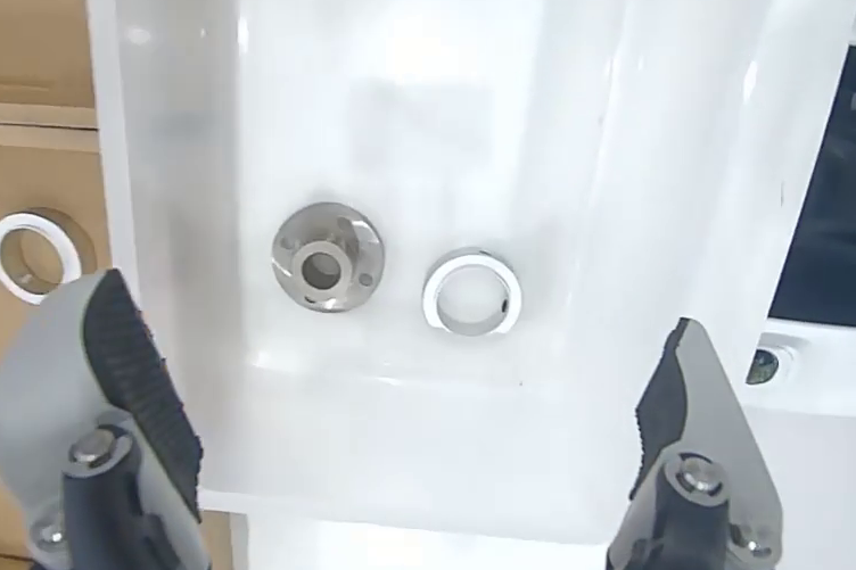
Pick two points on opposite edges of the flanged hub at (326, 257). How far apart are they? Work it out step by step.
Physical span ≈ 5.5 cm
Opposite edges: (280, 226), (374, 289)
Apparent span = √((374 − 280)² + (289 − 226)²) = 113 px
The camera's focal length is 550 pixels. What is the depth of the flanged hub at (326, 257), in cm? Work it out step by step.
Distance = focal length × physical span / apparent span = 550 × 5.5 / 113 = 26.8 cm
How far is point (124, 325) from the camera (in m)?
0.103
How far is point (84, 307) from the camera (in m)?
0.093
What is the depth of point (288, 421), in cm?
28.0
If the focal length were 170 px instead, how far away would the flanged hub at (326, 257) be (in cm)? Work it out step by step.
Distance = focal length × physical span / apparent span = 170 × 5.5 / 113 = 8.3 cm
